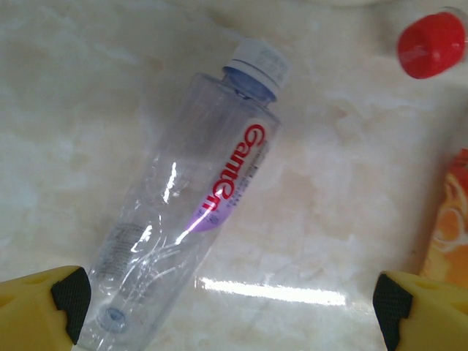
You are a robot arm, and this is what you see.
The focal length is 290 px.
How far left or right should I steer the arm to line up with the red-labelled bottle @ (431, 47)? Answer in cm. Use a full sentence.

Laterally, the red-labelled bottle @ (431, 47) lies away from the gripper tips by 9.9 cm to the right.

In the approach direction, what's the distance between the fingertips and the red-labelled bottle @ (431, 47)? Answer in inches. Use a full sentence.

The axial distance from the jaws to the red-labelled bottle @ (431, 47) is 3.4 in.

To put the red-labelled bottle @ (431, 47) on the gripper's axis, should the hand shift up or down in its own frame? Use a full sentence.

To aim directly at the red-labelled bottle @ (431, 47), the end effector must shift, in its own frame, up.

